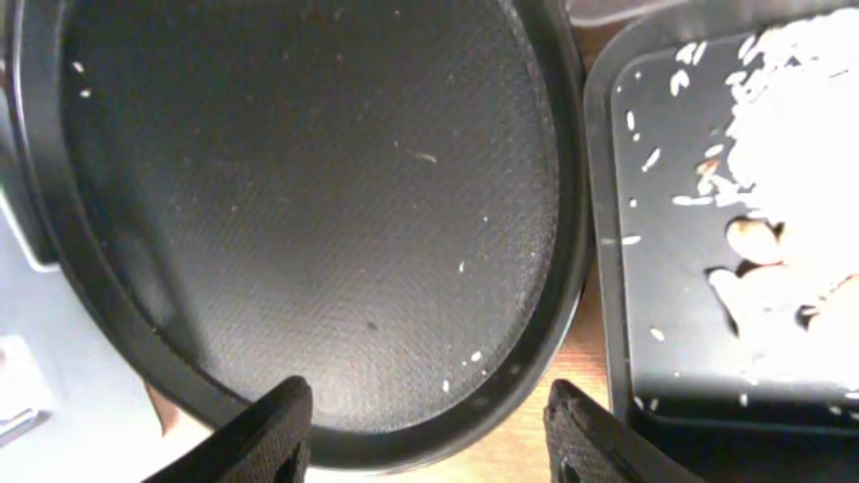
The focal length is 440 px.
how far in front of the tool tip is the shallow black tray at (671, 337), along the approach
[centimeters] Return JSON. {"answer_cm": 8.9}
Is the shallow black tray at (671, 337) positioned to the left or right of the gripper in this frame? Return JSON. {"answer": "right"}
